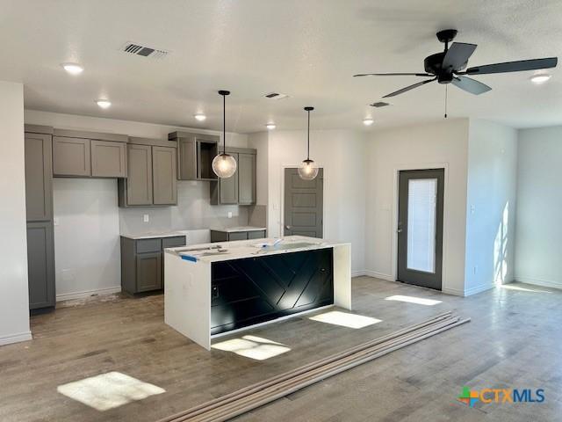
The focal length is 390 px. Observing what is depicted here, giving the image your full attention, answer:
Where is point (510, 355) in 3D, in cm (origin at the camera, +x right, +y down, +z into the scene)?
(219, 138, 371)

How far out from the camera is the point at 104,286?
588 centimetres

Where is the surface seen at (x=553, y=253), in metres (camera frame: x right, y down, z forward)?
(4.55, 0.71, 6.48)

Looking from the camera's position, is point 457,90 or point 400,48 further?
point 457,90

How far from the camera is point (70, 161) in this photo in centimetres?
520

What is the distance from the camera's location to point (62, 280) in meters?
5.54

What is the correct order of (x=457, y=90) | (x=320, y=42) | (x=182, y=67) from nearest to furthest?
(x=320, y=42), (x=182, y=67), (x=457, y=90)

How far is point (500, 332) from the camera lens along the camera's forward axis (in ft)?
14.2

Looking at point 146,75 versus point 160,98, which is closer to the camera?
point 146,75

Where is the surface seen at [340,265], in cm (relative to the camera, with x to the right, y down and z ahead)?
(79, 72, 520)

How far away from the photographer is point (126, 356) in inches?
144

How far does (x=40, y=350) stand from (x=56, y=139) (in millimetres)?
2687

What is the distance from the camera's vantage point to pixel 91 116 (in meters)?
5.63

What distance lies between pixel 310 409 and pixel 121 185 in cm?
436

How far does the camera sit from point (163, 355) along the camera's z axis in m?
3.68

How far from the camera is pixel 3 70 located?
3.53 metres

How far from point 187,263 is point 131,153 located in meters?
2.51

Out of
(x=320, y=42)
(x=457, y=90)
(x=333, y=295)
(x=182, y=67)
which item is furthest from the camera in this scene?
(x=333, y=295)

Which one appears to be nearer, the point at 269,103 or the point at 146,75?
the point at 146,75

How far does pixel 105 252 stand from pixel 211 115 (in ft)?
8.53

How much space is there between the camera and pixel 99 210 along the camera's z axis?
5781 mm

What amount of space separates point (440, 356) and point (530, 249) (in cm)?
424

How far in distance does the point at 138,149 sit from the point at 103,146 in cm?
50
